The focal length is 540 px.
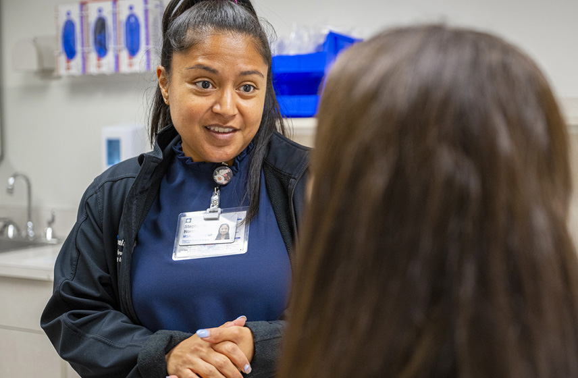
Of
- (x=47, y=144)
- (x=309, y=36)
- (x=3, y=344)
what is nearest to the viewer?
(x=309, y=36)

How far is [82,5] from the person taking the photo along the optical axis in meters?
3.03

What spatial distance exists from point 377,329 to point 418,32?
297 millimetres

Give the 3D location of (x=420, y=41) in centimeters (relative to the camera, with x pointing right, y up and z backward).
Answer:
(13, 15, -54)

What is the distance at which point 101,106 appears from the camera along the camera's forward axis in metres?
3.19

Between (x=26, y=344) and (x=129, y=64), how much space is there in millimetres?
1537

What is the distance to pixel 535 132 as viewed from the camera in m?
0.51

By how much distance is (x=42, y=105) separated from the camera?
10.9 feet

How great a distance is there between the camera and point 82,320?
1.27m

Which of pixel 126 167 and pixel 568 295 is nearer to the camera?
pixel 568 295

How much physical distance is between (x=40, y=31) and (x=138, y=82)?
784 mm

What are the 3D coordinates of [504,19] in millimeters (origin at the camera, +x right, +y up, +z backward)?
(951, 748, -2398)

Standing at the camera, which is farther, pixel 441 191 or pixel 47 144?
pixel 47 144

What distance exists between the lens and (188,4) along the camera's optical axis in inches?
55.9

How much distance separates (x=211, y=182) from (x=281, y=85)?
90 cm

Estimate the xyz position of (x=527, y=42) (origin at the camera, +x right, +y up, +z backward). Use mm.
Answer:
(1041, 637, -2363)

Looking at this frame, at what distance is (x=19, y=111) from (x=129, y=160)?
2.37m

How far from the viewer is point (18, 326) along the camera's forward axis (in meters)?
2.64

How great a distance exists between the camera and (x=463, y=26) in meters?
0.57

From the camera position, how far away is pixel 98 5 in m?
2.98

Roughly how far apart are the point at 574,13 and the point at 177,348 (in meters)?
2.10

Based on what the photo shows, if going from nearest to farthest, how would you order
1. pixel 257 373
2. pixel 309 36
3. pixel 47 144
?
pixel 257 373
pixel 309 36
pixel 47 144

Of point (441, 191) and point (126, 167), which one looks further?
point (126, 167)
